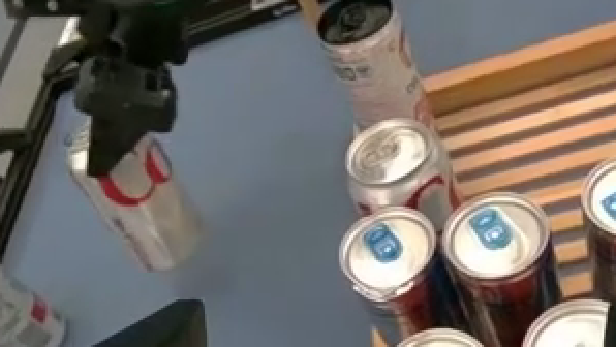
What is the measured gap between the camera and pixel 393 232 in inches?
13.70

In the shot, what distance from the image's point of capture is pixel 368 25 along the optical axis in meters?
0.446

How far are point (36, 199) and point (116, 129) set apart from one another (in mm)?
376

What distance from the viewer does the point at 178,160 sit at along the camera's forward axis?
2.306 ft

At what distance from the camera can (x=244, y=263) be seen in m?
0.571

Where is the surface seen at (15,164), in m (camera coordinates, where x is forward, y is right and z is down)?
(0.796, -0.339, -0.009)

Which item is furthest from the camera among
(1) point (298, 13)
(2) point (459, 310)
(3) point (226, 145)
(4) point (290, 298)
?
(1) point (298, 13)

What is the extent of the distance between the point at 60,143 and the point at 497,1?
0.525 meters

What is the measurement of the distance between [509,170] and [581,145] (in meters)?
0.062

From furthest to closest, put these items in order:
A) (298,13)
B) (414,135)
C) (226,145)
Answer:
(298,13), (226,145), (414,135)

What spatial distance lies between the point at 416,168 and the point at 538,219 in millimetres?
88

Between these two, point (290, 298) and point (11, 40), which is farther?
point (11, 40)

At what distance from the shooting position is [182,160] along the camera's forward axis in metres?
0.700

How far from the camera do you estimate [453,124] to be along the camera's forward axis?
0.602 m

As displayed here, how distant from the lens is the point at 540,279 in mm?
314

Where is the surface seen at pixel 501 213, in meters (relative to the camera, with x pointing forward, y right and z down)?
(0.332, 0.097, 0.021)

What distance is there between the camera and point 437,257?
0.333m

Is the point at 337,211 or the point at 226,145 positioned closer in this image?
the point at 337,211

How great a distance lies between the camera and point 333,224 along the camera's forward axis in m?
0.563

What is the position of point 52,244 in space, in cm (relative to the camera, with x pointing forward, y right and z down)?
(68.7, -25.7, 7.3)

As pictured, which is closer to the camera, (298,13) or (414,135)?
(414,135)

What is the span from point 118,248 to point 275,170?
0.549 feet

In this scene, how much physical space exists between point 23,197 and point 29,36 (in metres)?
2.777
